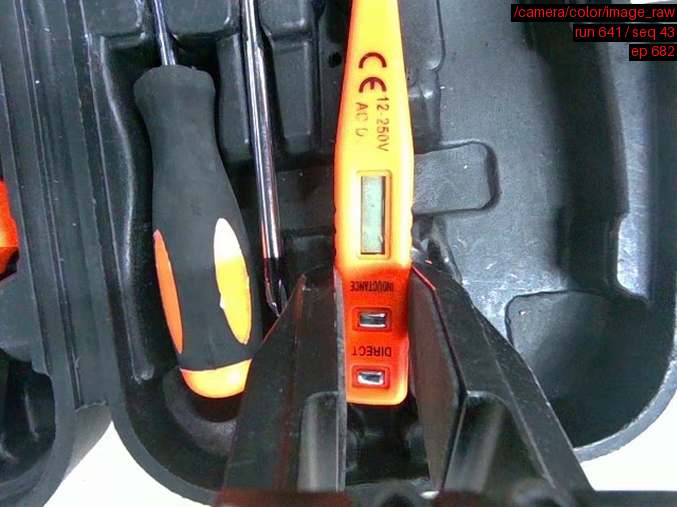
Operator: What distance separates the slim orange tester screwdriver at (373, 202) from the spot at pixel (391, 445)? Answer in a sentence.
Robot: The estimated distance from the spot at pixel (391, 445) to the slim orange tester screwdriver at (373, 202) is 6.0cm.
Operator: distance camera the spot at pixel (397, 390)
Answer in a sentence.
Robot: From the lens, the spot at pixel (397, 390) is about 9.8cm away.
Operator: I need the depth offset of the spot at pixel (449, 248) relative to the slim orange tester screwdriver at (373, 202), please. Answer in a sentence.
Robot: The difference in camera distance, the spot at pixel (449, 248) minus the slim orange tester screwdriver at (373, 202), is 2.6cm.
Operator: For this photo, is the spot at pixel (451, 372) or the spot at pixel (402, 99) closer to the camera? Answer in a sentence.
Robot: Measured from the camera, the closer of the spot at pixel (451, 372) and the spot at pixel (402, 99) is the spot at pixel (451, 372).
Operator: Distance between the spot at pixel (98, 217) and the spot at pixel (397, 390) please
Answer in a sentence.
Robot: As the crow flies, the spot at pixel (98, 217) to the spot at pixel (397, 390) is 8.2cm.
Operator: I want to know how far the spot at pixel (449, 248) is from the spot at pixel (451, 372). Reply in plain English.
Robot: Straight-line distance, the spot at pixel (449, 248) to the spot at pixel (451, 372): 5.8cm.
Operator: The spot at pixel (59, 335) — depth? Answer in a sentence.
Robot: The spot at pixel (59, 335) appears at a camera distance of 10.0cm.
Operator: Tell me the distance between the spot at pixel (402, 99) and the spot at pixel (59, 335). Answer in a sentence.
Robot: As the crow flies, the spot at pixel (402, 99) to the spot at pixel (59, 335) is 9.7cm.
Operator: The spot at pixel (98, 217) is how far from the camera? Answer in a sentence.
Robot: The distance between the lens and the spot at pixel (98, 217) is 9.9cm.
